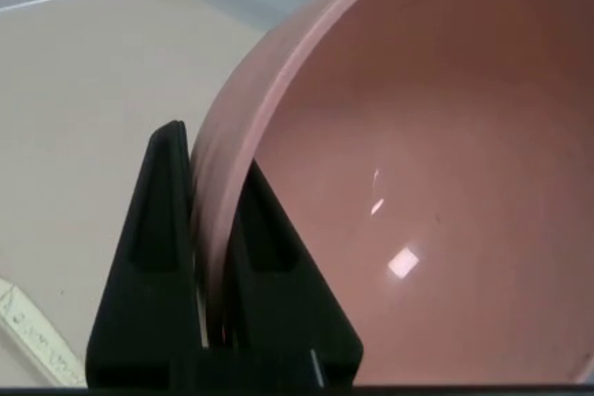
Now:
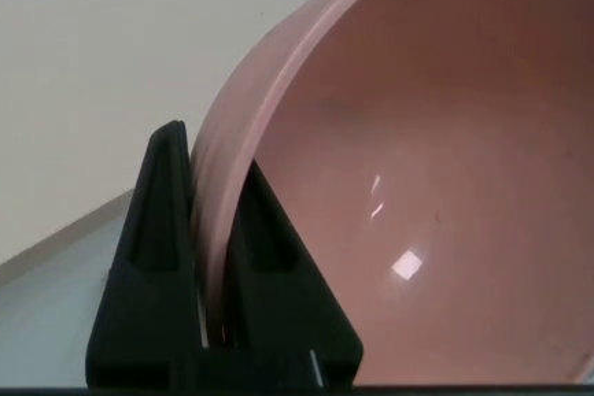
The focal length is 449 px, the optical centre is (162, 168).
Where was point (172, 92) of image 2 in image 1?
hidden
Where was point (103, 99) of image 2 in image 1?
hidden
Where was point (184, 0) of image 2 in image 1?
hidden
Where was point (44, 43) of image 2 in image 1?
[113, 192]
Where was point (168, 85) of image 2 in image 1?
hidden
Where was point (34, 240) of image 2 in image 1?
out of view
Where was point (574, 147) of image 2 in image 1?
out of view
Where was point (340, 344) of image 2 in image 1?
on the gripper
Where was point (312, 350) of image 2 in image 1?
on the gripper
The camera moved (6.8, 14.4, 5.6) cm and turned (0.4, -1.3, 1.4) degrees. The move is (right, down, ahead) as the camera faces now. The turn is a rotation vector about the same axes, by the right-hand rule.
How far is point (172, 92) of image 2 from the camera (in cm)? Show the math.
In image 1: hidden, so can't triangulate
Estimated depth ≈ 35.7 cm
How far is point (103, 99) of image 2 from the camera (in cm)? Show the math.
In image 1: hidden, so can't triangulate
Estimated depth ≈ 34.4 cm
